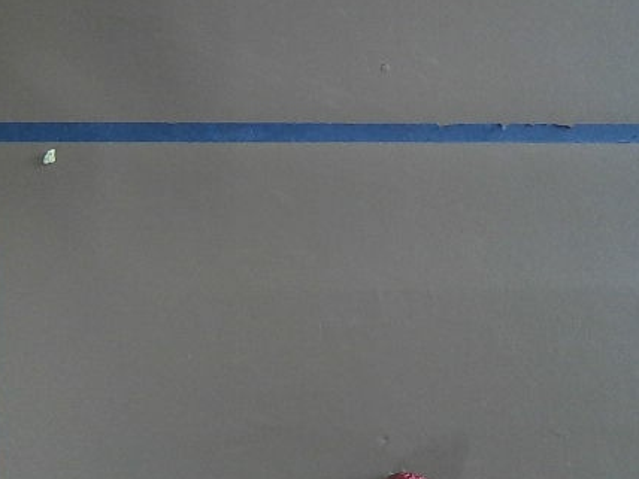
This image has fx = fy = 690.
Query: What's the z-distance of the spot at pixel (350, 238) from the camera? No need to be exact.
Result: The camera is 0.35 metres from the spot at pixel (350, 238).
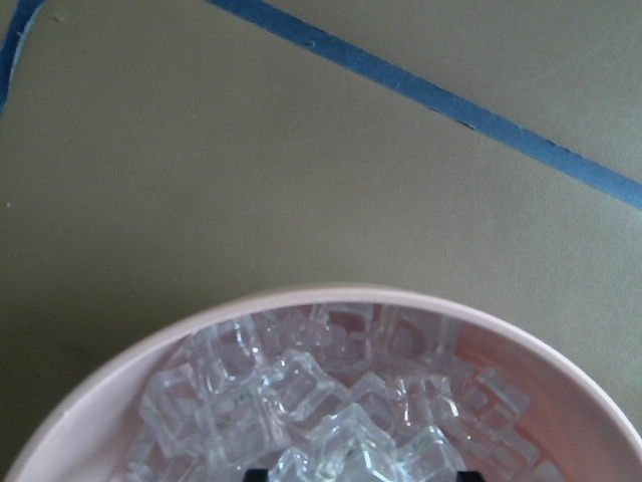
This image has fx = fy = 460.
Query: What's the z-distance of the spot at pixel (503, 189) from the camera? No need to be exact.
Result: The camera is 0.21 metres from the spot at pixel (503, 189).
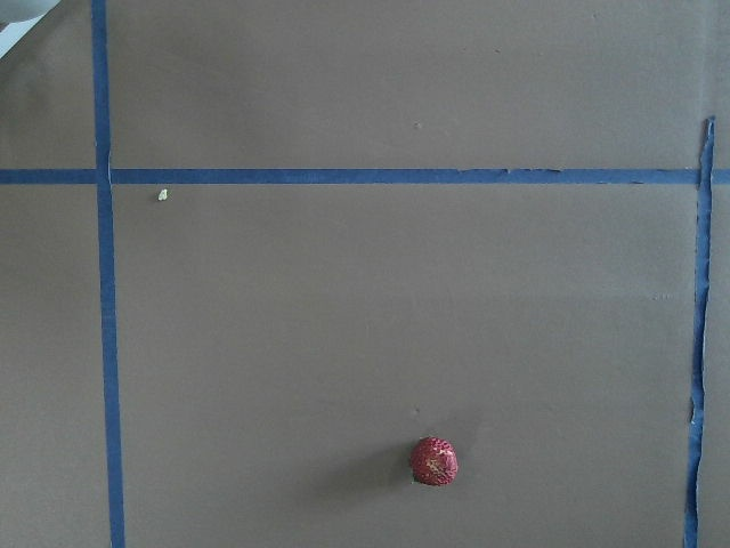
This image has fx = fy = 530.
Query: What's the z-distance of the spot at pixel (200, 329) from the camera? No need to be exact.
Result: The camera is 0.35 metres from the spot at pixel (200, 329).
